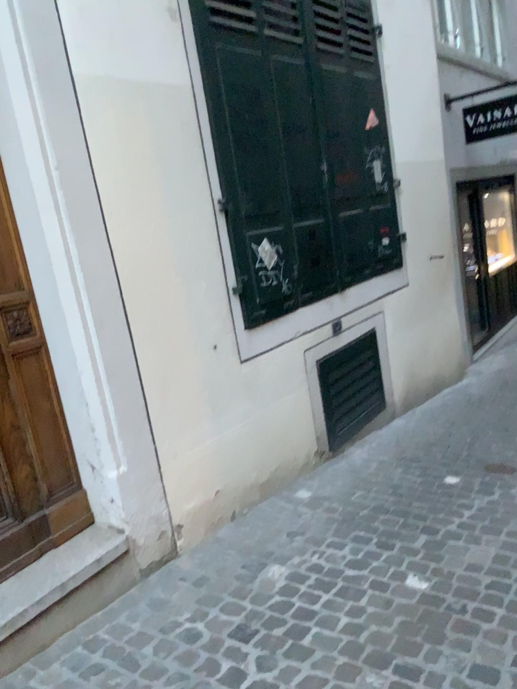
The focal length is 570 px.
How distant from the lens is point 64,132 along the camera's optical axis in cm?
219

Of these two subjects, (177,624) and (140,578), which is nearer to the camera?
(177,624)

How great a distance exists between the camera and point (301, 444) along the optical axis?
352 centimetres

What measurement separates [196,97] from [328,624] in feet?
7.92

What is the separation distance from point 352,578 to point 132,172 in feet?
6.41

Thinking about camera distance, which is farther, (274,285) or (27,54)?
(274,285)

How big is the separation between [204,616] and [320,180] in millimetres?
2647

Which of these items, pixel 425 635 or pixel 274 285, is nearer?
pixel 425 635

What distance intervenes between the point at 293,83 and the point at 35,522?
2.80 meters

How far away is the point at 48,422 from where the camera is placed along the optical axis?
7.83 feet

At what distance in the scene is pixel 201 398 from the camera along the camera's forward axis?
280 cm

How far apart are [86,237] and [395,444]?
2630 mm

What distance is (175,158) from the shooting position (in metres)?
2.67

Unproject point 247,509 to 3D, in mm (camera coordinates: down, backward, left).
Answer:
(931, -3084, 52)

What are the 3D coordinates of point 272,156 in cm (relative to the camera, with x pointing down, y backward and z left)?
(-104, -328, -8)

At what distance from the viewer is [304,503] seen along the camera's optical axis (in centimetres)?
314

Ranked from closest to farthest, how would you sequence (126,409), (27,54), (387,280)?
(27,54) → (126,409) → (387,280)

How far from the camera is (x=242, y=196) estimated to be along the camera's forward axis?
3066mm

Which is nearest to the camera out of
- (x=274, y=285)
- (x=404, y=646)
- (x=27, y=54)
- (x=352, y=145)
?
(x=404, y=646)

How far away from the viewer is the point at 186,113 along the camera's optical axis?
2.75 m

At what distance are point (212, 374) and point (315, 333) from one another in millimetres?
998

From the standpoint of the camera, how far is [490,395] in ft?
15.9

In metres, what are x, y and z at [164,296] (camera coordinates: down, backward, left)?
(-0.19, -2.60, 0.42)
